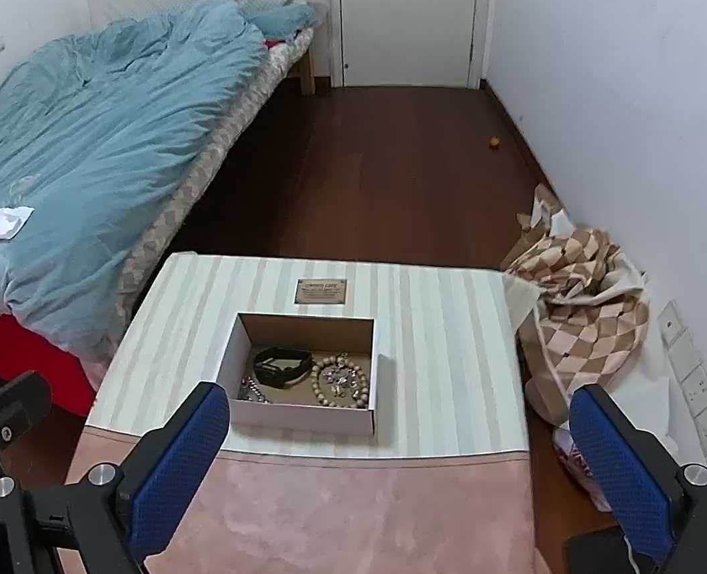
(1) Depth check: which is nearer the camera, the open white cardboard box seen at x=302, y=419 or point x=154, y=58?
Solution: The open white cardboard box seen at x=302, y=419
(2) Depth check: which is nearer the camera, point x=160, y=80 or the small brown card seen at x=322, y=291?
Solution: The small brown card seen at x=322, y=291
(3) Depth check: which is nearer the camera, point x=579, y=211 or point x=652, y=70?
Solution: Point x=652, y=70
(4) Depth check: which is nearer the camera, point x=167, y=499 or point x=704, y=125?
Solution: Point x=167, y=499
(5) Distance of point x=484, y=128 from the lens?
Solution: 1.919 meters
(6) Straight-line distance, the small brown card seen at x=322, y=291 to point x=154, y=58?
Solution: 1.489 meters
